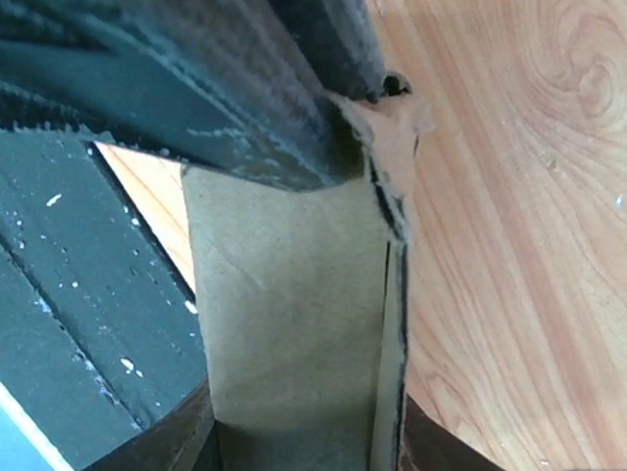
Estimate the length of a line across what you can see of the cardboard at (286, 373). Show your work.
Real span ≈ 3.2 cm
Opposite edges: (209, 373), (403, 373)
Apparent span = 403 - 209 = 194 px
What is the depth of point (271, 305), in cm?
9.4
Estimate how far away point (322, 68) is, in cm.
6.3
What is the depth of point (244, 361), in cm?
9.9
